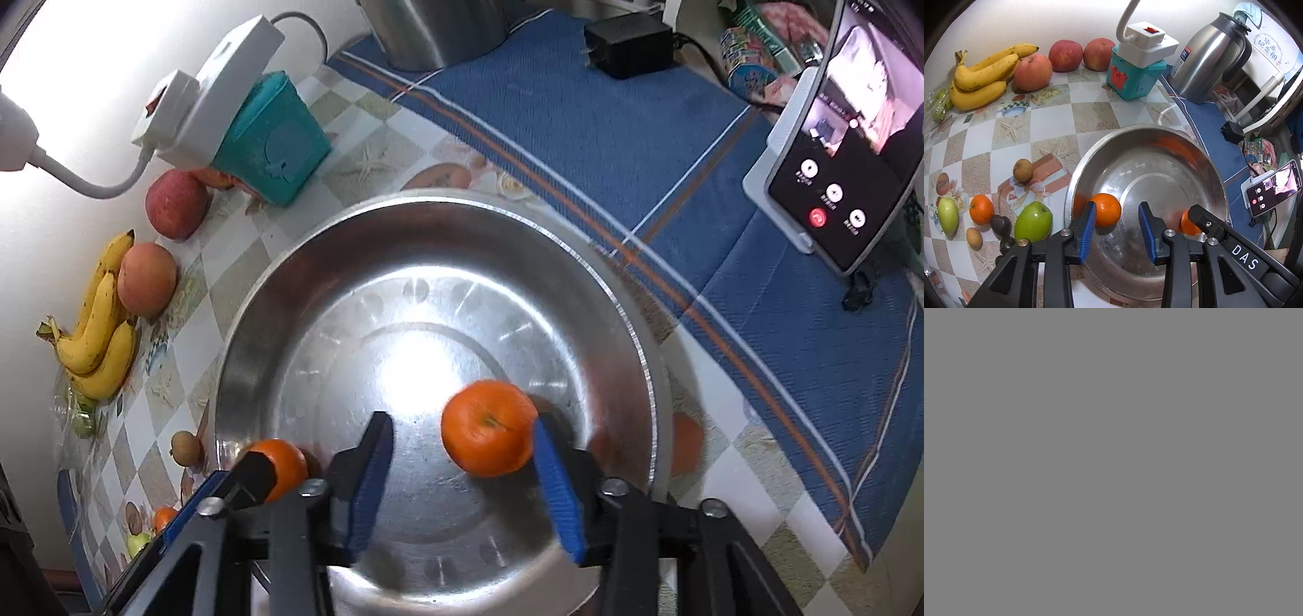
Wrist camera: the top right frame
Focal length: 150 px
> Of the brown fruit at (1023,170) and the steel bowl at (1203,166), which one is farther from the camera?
The steel bowl.
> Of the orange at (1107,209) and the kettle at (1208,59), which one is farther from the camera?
The kettle.
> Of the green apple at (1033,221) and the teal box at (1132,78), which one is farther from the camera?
The teal box.
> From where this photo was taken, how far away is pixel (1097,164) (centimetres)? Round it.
17 cm.
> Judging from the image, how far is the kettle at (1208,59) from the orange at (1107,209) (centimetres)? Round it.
37 cm.
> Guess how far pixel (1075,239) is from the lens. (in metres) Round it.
0.07 m.
